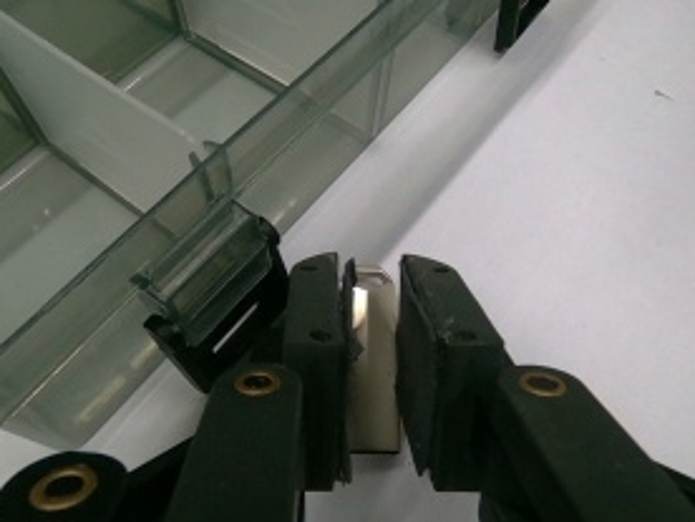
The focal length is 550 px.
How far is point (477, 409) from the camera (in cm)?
7.3
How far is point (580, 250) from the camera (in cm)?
12.4
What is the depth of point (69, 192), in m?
0.128
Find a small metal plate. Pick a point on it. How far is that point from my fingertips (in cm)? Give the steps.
Where the fingertips would meet: at (383, 312), depth ≈ 11.2 cm
Small metal plate: at (376, 379), depth ≈ 9.4 cm
Ahead = object depth - fingertip depth = 9.4 - 11.2 = -1.8 cm
Right of the fingertips ≈ -0.3 cm
Down from the fingertips ≈ 1.1 cm
Total distance = √(ahead² + right² + down²) = √((-1.8)² + (-0.3)² + 1.1²) = 2.1 cm
